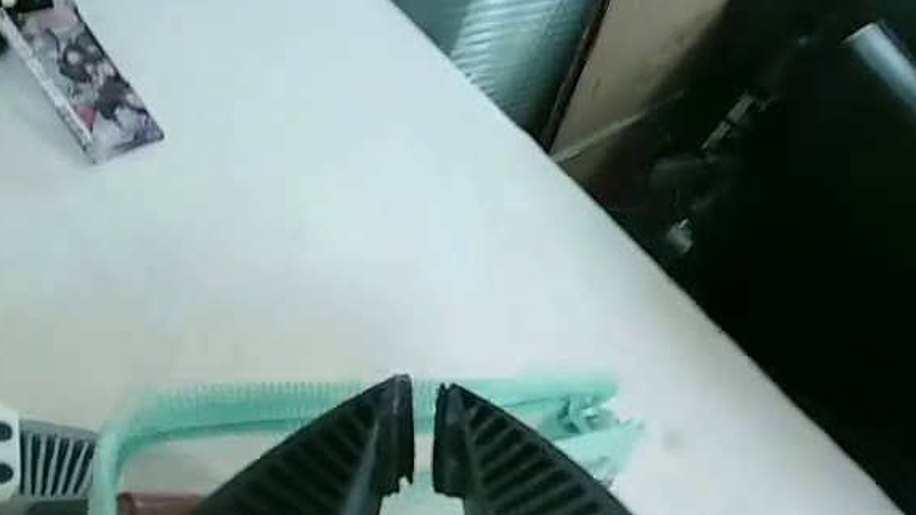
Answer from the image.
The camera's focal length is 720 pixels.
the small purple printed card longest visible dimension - 0.092 metres
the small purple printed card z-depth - 0.423 metres
